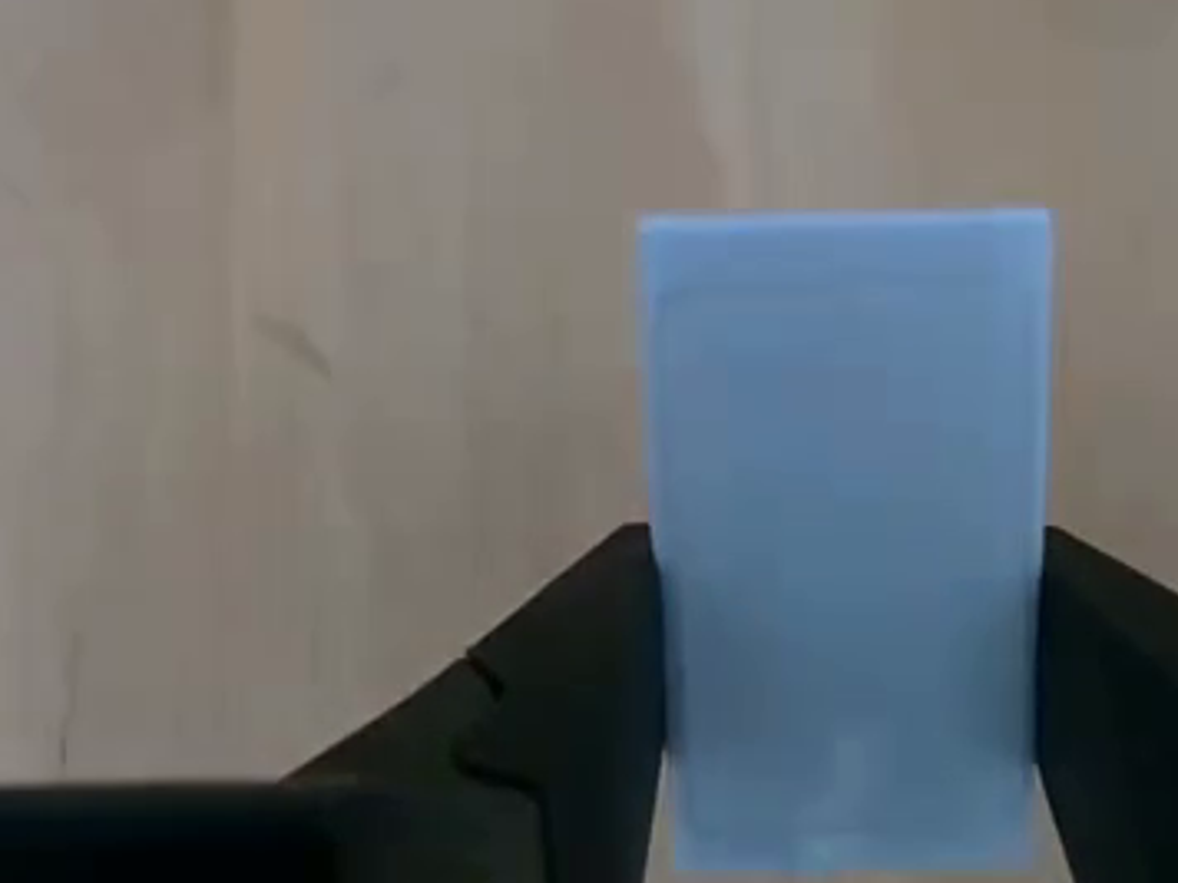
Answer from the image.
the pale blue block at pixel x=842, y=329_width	0.033 metres
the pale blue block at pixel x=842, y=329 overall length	0.058 metres
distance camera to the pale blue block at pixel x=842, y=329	0.090 metres
